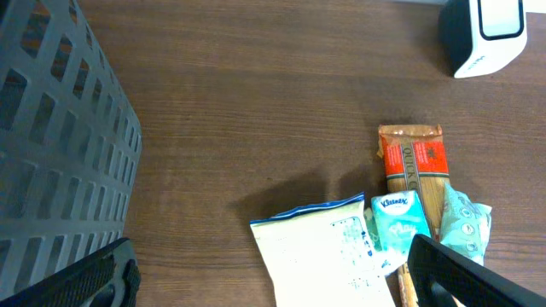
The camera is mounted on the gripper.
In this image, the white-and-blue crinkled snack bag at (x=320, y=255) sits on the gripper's right.
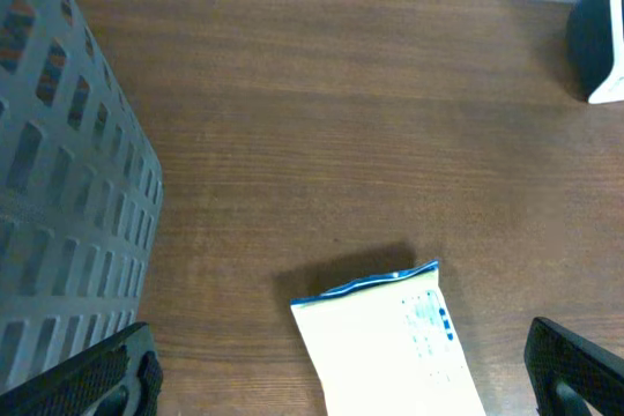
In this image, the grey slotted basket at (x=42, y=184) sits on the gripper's left.
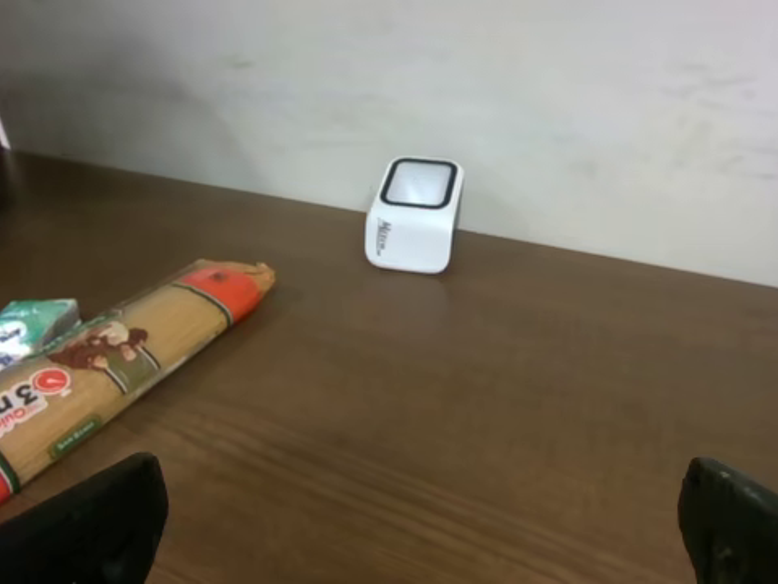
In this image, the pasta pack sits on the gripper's left.
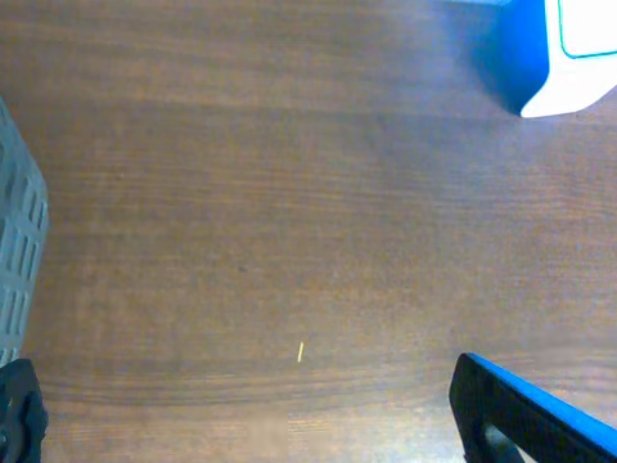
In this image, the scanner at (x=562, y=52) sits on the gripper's right.
